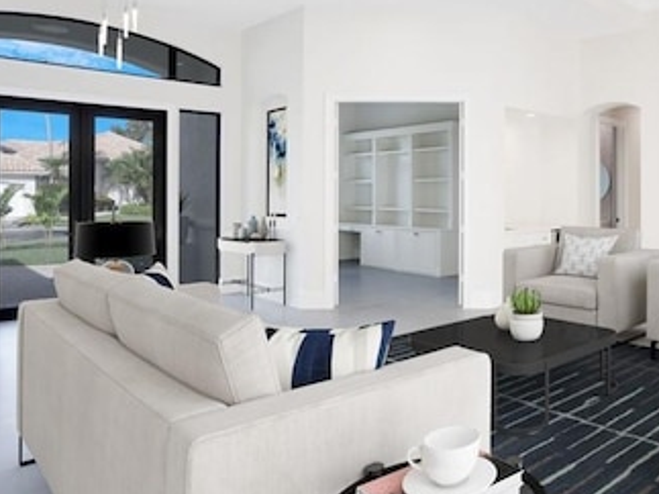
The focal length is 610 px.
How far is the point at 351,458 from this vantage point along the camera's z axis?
5.33ft

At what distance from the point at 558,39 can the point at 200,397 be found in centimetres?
649

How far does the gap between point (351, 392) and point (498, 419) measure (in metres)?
1.88

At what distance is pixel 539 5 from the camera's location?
564cm

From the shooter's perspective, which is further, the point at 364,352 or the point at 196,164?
the point at 196,164

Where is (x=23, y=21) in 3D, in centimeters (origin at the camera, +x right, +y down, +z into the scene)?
(-284, -218, 637)

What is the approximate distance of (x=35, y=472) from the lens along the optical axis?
311 centimetres

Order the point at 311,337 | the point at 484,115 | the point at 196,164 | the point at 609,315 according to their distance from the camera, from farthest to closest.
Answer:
1. the point at 196,164
2. the point at 484,115
3. the point at 609,315
4. the point at 311,337

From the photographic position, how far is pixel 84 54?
6690mm

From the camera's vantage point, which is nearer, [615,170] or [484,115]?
[484,115]

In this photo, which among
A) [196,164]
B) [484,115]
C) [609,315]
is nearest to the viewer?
[609,315]

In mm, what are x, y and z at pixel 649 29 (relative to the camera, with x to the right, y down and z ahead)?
(3559, -2422, 6080)

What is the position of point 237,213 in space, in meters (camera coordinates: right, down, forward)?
(-1.04, -0.43, 7.72)

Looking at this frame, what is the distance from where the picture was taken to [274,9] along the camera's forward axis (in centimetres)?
643

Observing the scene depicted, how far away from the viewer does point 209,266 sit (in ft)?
25.3

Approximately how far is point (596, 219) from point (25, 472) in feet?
20.0

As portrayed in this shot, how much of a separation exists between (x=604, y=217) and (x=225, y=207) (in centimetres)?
501

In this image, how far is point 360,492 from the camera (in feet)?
4.67

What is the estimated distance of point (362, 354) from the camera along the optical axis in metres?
1.85

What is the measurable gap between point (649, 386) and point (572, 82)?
454cm

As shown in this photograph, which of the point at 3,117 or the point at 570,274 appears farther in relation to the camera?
the point at 3,117

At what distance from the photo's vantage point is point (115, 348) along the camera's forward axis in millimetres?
2173

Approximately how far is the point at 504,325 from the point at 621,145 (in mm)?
5715
